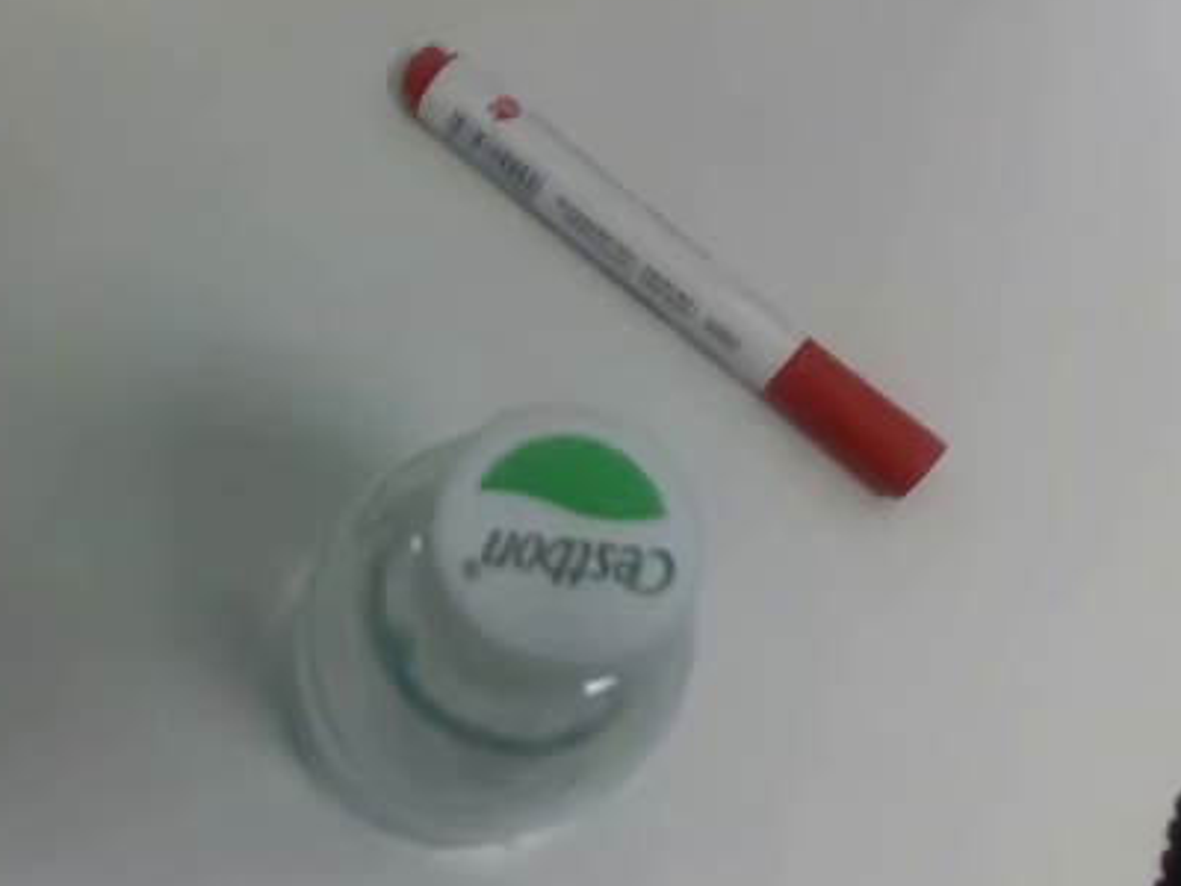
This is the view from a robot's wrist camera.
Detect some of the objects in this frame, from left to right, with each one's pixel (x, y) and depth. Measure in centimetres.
red and white marker: [467, 110]; 39.7 cm
clear plastic water bottle: [497, 636]; 20.3 cm

